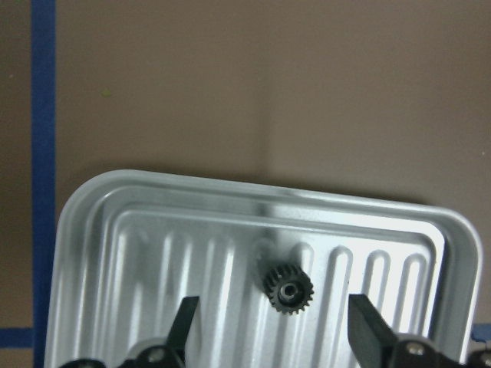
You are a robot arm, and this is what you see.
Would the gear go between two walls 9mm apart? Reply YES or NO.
NO
